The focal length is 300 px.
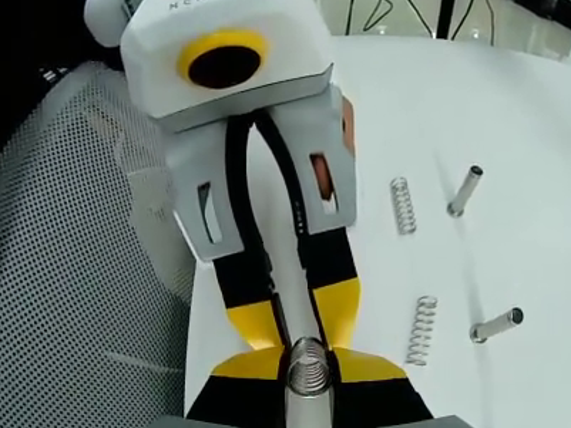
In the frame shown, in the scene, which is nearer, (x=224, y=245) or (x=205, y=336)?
(x=224, y=245)

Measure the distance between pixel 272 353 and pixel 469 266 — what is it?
0.20 meters

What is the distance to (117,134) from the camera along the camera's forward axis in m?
0.23

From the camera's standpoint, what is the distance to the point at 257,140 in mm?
341

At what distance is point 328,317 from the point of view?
12.7cm

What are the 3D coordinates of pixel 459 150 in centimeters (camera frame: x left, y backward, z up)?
(-20.0, -30.4, 7.7)

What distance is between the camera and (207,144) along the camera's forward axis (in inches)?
4.84

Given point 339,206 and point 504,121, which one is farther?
point 504,121

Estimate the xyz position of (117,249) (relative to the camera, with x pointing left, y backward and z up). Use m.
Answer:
(0.133, -0.212, -0.026)

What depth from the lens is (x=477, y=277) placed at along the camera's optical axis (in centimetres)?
21.7

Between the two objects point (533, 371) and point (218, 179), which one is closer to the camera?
point (218, 179)

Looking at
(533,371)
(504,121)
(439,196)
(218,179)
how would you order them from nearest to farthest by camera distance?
(218,179) → (533,371) → (439,196) → (504,121)

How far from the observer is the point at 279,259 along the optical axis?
0.25 metres

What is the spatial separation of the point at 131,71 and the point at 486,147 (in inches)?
14.61

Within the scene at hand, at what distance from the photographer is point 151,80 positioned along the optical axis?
8.0 centimetres

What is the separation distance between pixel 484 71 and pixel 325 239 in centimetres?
48.4

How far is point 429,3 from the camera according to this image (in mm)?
659

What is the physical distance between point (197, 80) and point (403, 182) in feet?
0.76

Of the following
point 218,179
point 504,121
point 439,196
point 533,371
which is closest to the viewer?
point 218,179

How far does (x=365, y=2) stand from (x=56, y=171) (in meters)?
0.92

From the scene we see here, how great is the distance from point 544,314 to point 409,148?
22.6 centimetres

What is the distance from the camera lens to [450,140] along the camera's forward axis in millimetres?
314

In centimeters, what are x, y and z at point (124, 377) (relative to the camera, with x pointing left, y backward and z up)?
(12.5, -18.2, -12.3)
